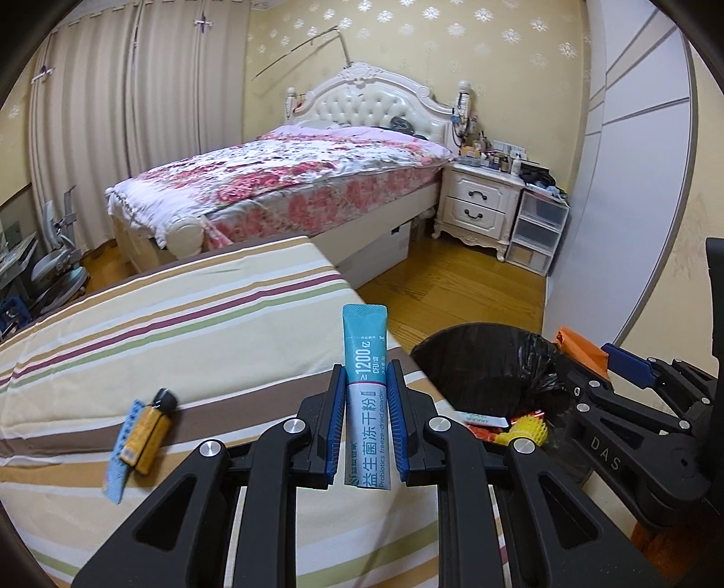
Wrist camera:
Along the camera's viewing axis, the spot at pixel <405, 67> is 1.65 m out.
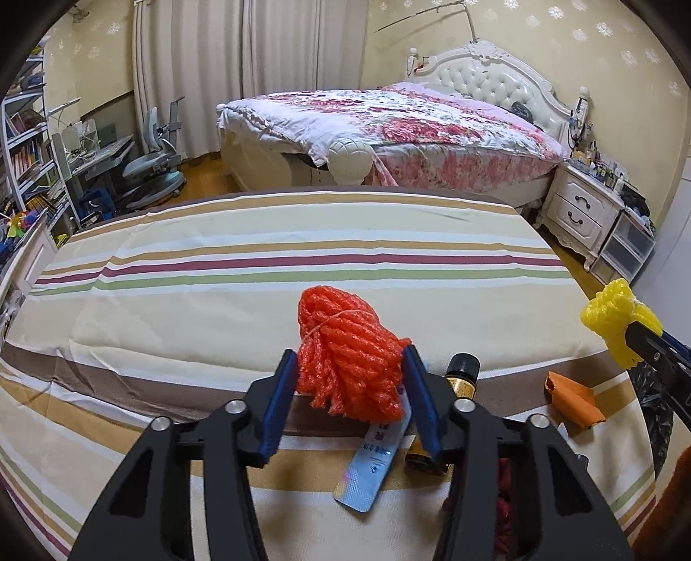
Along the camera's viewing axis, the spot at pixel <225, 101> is 1.89 m out.
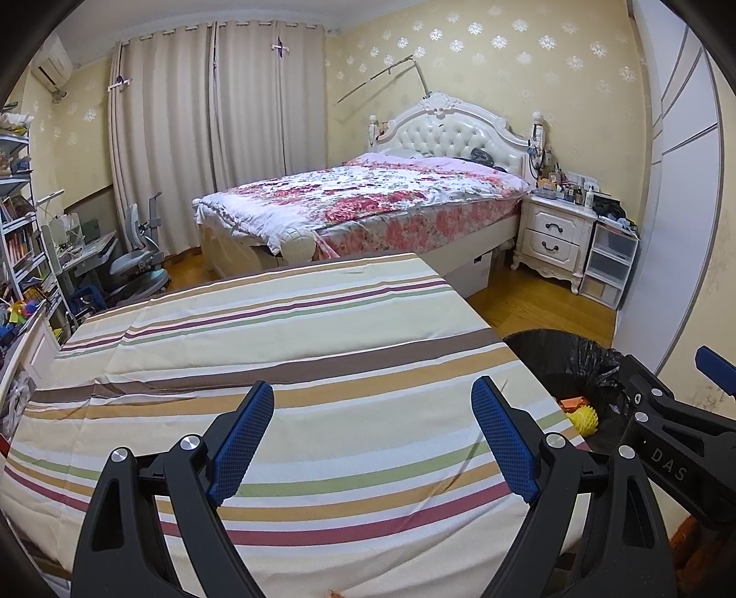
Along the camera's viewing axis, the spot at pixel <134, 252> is 1.67 m out.
